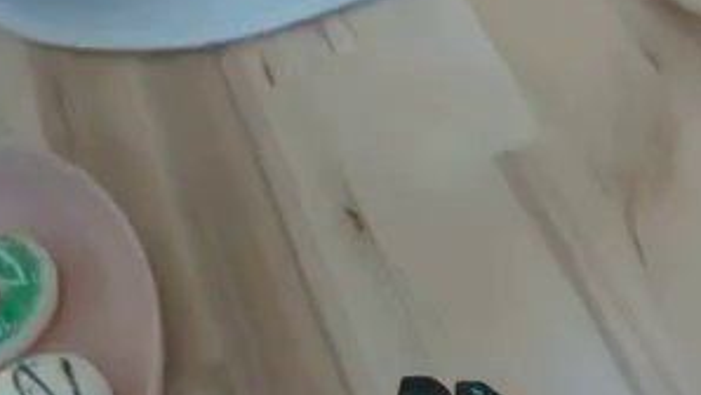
Looking at this photo, would you say the surface at [187, 179] is nearer to the camera than the surface at [346, 299]? Answer yes or no.
No.

Could you tell me how far apart the surface at [187, 179] and the surface at [346, 299] really are? (in millimetres)
About 82 millimeters.

How far does the camera sit from the surface at [194, 121]? (in millimetres)
About 305 millimeters.

i need the depth for the surface at [165, 248]
(in millimetres)
About 279 millimeters.

The surface at [10, 135] from the surface at [165, 248], distance? (in millimetres)
About 97 millimeters.

Estimate the camera's range to the surface at [95, 165]. (in millimetres)
About 306 millimeters.

